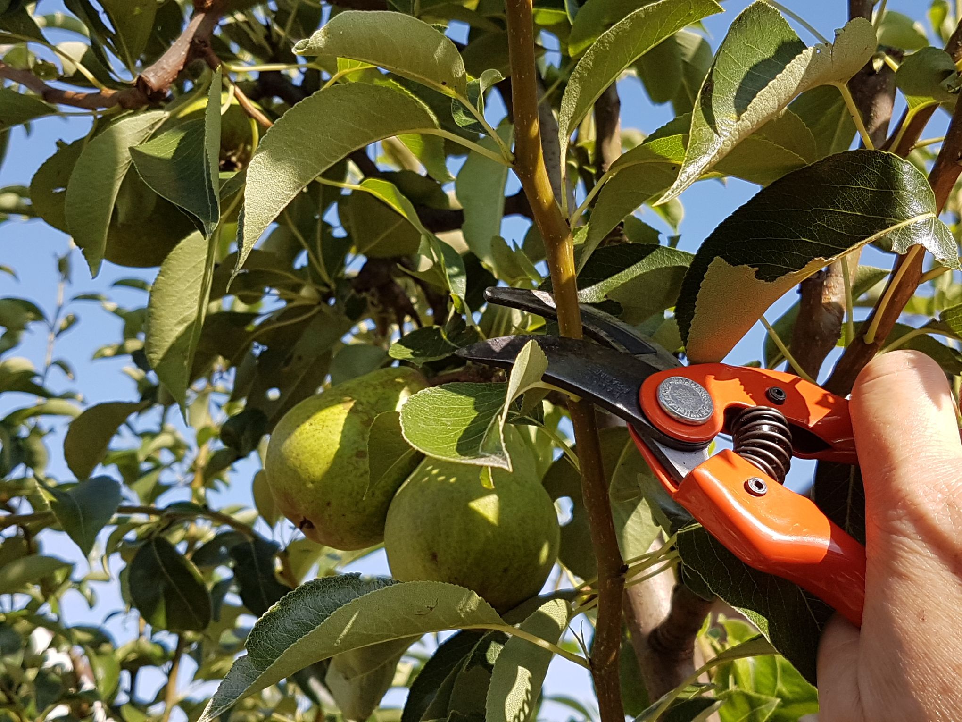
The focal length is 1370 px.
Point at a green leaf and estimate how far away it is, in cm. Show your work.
Pixel: (669, 155)
Endpoints: (594, 203), (810, 132)
Span in pixels = √((810 - 594)² + (203 - 132)²) = 227 px
Real span ≈ 7.3 cm
Distance from the camera = focal length × real span / span in pixels = 1370 × 7.3 / 227 = 44.1 cm
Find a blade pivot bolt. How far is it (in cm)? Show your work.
Pixel: (685, 400)
Endpoints: (658, 384), (711, 416)
Span in pixels = √((711 - 658)² + (416 - 384)²) = 62 px
Real span ≈ 1.9 cm
Distance from the camera = focal length × real span / span in pixels = 1370 × 1.9 / 62 = 42.0 cm
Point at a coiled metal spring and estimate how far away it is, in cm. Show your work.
Pixel: (764, 440)
Endpoints: (744, 409), (784, 480)
Span in pixels = √((784 - 744)² + (480 - 409)²) = 81 px
Real span ≈ 2.5 cm
Distance from the camera = focal length × real span / span in pixels = 1370 × 2.5 / 81 = 42.3 cm
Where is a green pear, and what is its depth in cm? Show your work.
Pixel: (338, 459)
Endpoints: (310, 538), (365, 374)
Span in pixels = √((365 - 310)² + (538 - 374)²) = 173 px
Real span ≈ 6.8 cm
Distance from the camera = focal length × real span / span in pixels = 1370 × 6.8 / 173 = 53.8 cm
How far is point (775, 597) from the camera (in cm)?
40.7
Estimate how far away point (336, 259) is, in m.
0.652
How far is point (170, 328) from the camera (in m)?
0.511
